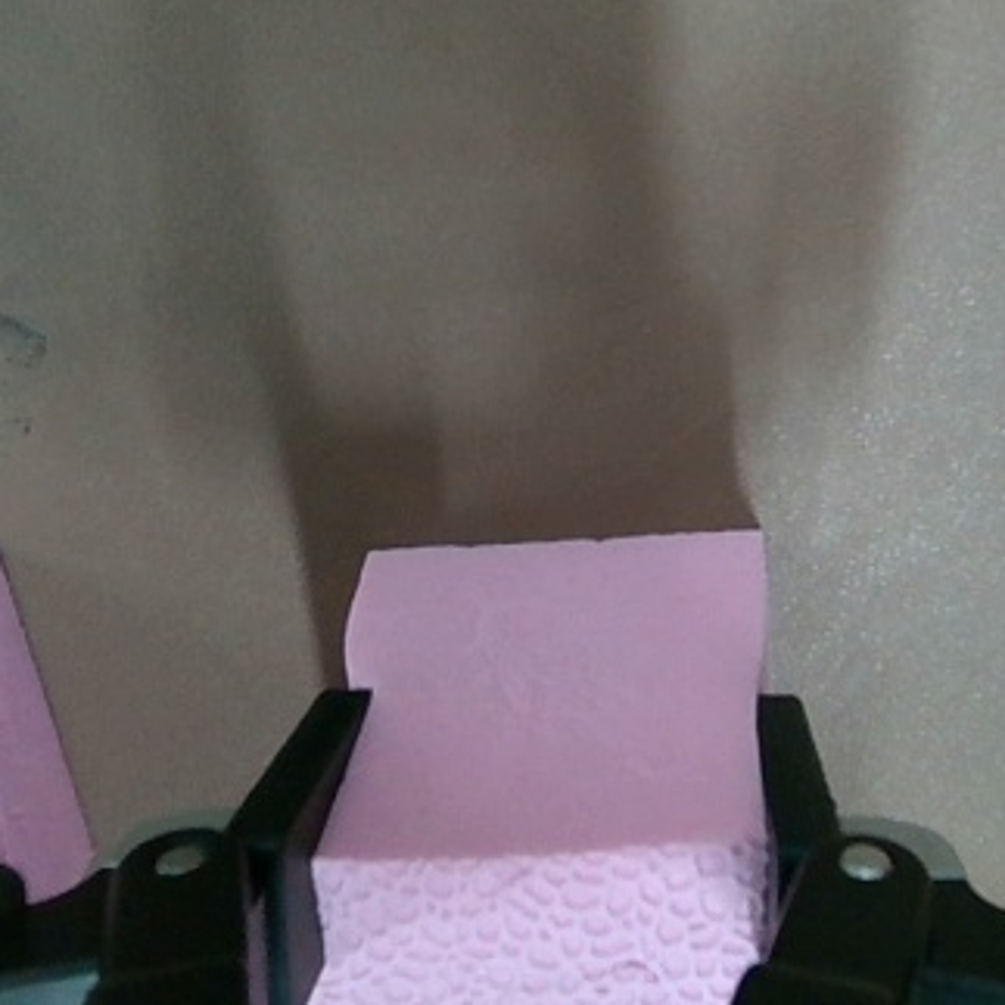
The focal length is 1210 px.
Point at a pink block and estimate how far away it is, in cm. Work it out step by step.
Location: (542, 860)
Edges: (337, 807), (760, 807)
Size in the image = 760 - 337 = 423 px
True size ≈ 4.8 cm
Depth = focal length * true size / size in the image = 1210 * 4.8 / 423 = 13.7 cm
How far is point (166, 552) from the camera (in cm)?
18.5
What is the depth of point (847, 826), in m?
0.13
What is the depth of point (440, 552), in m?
0.18
